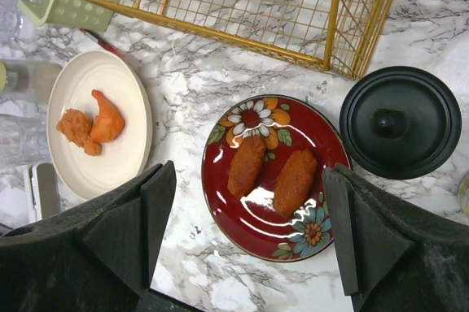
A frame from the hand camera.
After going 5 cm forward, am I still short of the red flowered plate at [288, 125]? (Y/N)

Y

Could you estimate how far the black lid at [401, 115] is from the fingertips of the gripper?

approximately 7.1 cm

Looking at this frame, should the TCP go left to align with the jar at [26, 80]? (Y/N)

Y

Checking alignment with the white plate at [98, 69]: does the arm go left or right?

left

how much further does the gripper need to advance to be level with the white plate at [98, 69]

approximately 25.9 cm

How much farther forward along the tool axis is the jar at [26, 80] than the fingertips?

approximately 25.2 cm

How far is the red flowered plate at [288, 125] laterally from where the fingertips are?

3.1 cm right

